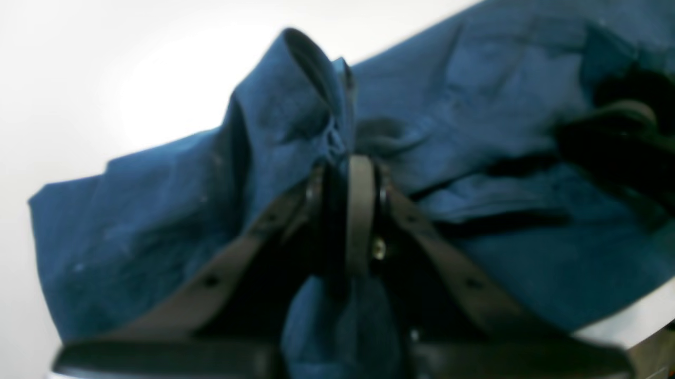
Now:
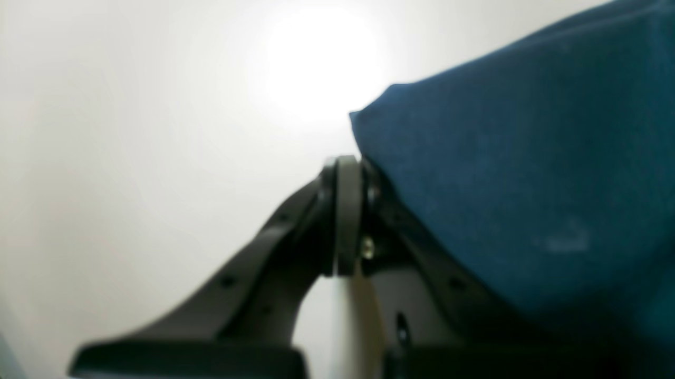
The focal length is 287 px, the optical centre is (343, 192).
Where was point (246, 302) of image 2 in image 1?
on the gripper
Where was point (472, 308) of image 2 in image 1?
on the gripper
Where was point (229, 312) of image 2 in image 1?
on the gripper
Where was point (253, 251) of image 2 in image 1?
on the gripper
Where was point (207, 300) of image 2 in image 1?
on the gripper
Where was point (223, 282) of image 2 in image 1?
on the gripper
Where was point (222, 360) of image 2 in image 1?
on the gripper
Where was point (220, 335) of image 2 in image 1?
on the gripper
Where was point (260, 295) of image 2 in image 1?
on the gripper
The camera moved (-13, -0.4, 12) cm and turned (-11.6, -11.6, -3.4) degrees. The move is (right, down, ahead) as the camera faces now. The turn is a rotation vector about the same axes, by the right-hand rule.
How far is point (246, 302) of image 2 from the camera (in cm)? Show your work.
Same point in image 1: it moves with the camera, so can't triangulate
Depth ≈ 5.8 cm
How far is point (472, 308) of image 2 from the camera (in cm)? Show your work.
Same point in image 1: it moves with the camera, so can't triangulate
Depth ≈ 5.8 cm
